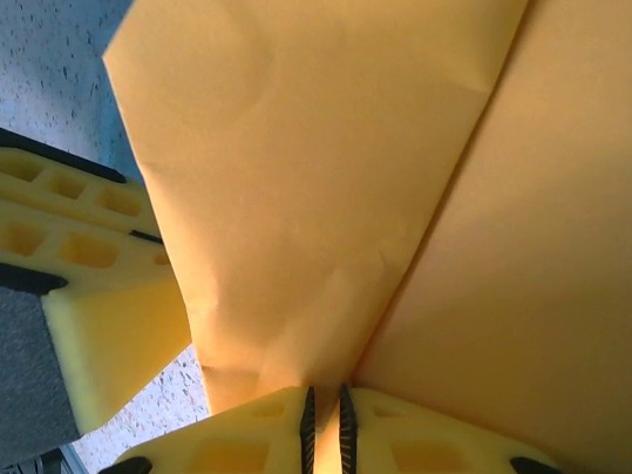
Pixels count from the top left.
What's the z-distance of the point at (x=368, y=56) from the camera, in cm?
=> approximately 6.7 centimetres
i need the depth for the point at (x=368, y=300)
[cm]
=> approximately 8.0 centimetres
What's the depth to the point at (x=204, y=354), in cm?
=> approximately 9.5 centimetres
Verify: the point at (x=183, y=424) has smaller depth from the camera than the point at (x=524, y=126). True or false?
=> false
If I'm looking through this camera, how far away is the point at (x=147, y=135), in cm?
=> approximately 8.3 centimetres
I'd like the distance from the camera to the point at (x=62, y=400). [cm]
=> approximately 8.6 centimetres
